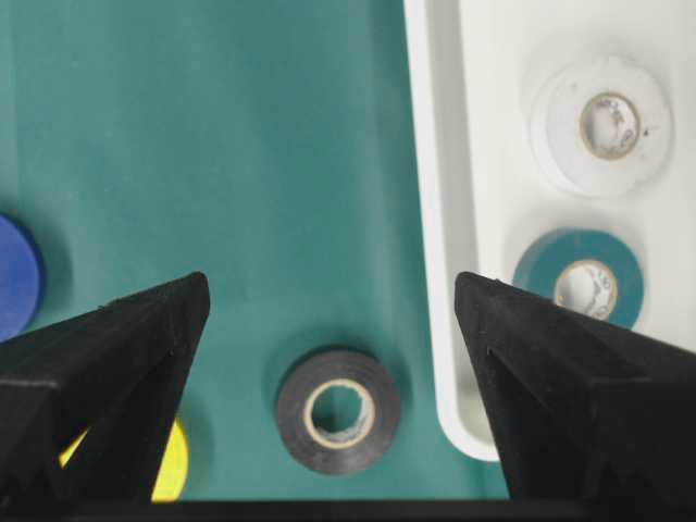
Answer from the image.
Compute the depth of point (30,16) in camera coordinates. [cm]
34.4 cm.
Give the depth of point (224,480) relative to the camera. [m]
I'd say 0.376 m.
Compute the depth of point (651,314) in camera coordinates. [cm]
Depth: 41.4 cm.
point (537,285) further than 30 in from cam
nope
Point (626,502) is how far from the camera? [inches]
Looks like 3.3 in.
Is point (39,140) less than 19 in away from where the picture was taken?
yep
